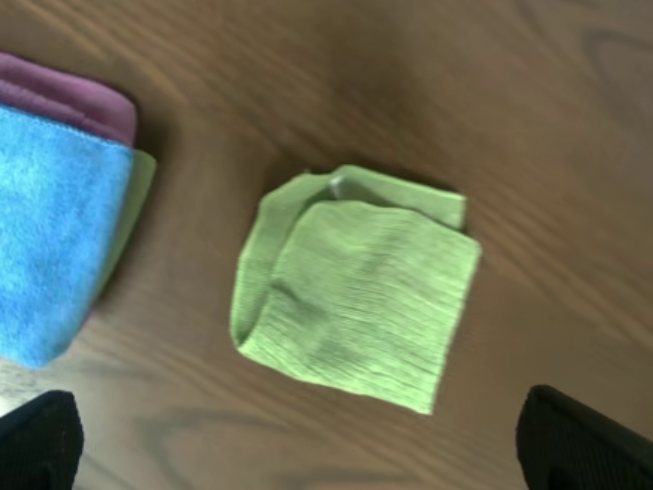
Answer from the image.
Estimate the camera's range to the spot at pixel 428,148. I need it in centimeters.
40.7

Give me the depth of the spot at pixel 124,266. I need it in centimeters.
32.1

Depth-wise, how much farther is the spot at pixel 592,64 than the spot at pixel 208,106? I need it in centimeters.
12.6

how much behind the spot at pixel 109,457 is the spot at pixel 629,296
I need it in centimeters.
16.0

